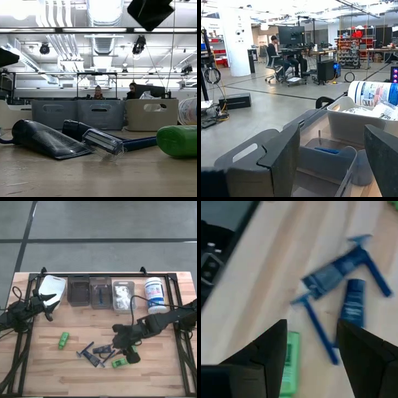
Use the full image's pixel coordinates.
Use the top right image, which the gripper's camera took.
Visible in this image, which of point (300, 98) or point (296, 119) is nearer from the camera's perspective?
point (296, 119)

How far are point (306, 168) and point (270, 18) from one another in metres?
4.945

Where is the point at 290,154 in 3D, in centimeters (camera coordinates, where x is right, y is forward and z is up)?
(-0.4, 8.3, -2.6)

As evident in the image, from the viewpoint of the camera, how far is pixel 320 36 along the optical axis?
4542mm

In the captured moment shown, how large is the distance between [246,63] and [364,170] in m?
4.515

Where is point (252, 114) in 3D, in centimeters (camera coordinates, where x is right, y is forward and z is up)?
(-60.2, 237.0, -20.4)

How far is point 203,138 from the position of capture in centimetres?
194.7

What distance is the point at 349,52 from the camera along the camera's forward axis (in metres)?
4.108

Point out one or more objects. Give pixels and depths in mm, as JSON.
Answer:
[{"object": "tub", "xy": [381, 93], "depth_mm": 418}]

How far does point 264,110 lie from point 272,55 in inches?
58.77

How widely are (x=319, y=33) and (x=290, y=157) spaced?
4774 mm

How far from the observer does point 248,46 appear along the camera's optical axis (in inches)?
175.01

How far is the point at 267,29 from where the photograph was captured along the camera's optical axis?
478.0 cm

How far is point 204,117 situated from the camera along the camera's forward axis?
2.462 meters

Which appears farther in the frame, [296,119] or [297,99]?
[297,99]

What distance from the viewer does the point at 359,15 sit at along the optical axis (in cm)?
417.5

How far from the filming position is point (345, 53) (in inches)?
163.25

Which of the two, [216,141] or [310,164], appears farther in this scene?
[216,141]
